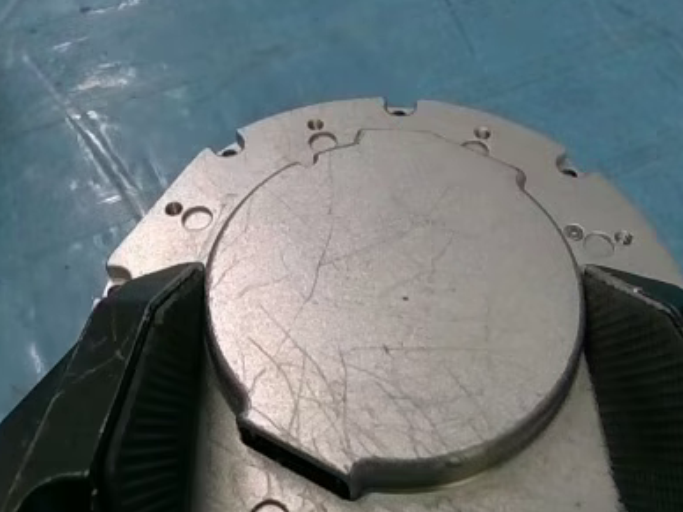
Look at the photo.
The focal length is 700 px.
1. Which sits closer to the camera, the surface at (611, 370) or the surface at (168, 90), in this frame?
The surface at (611, 370) is nearer.
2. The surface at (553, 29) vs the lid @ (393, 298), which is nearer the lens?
Should be the lid @ (393, 298).
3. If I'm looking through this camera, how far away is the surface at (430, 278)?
9.7 centimetres or so.
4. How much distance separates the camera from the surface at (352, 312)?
Close to 9.4 centimetres.
